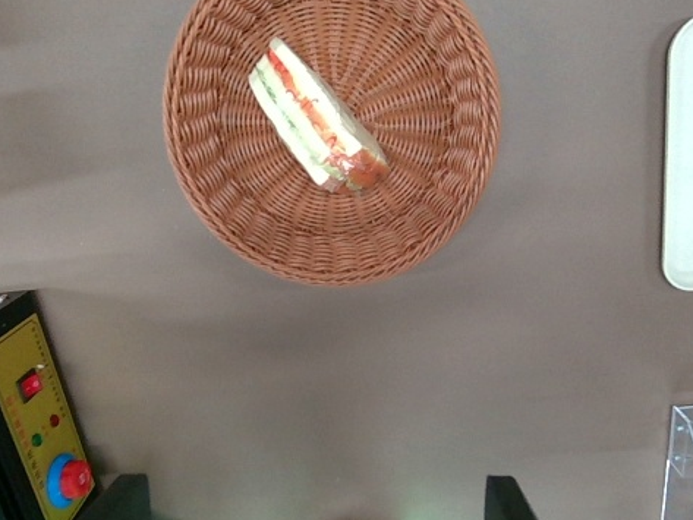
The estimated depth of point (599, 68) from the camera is 53.4 centimetres.
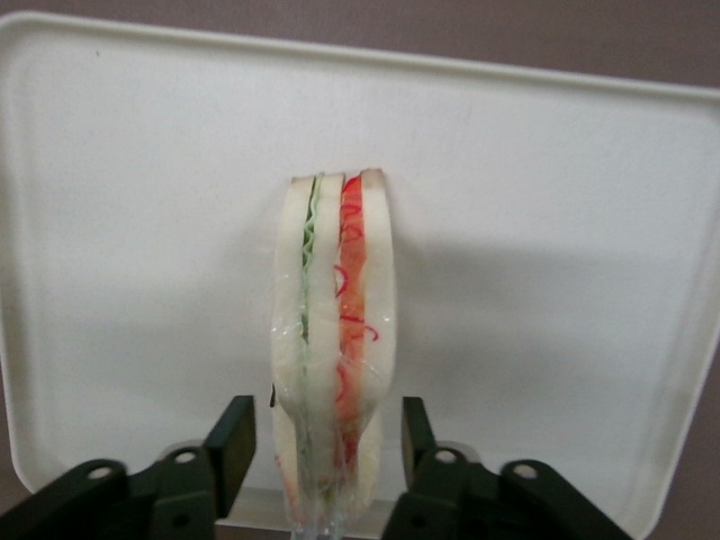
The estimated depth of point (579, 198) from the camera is 22.2 centimetres.
